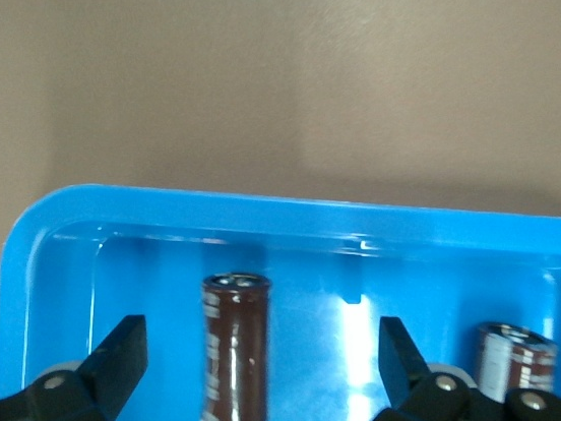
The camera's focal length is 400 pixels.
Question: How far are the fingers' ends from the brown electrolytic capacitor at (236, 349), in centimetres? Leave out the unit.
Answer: 1.9

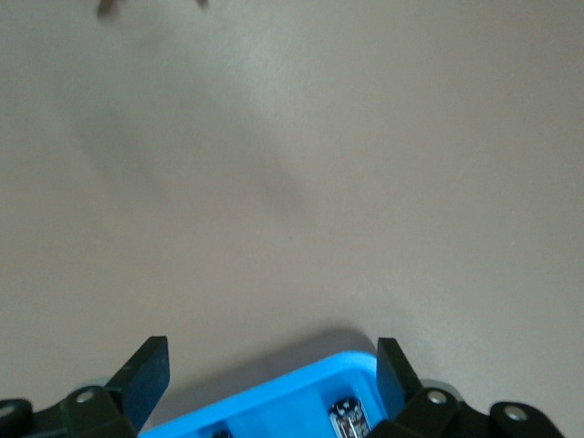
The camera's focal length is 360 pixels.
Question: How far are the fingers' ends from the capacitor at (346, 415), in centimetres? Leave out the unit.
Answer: 17.2

